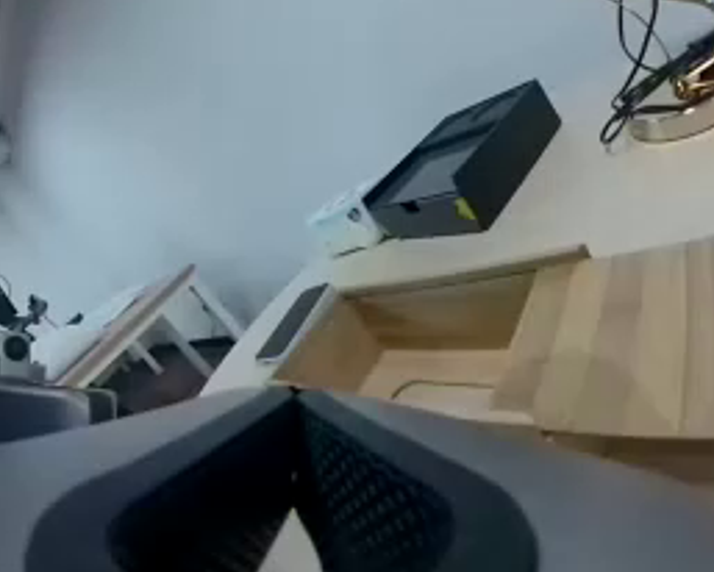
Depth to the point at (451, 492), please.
0.070 meters.

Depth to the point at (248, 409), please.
0.096 meters.

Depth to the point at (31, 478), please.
0.058 meters.

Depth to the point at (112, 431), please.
0.080 meters.

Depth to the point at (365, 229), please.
0.700 meters.

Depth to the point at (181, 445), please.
0.077 meters.

